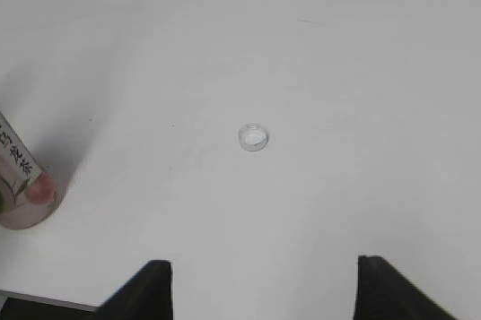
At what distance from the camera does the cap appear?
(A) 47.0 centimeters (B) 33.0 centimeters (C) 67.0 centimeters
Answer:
A
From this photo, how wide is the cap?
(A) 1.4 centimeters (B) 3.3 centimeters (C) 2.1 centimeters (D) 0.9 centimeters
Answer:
B
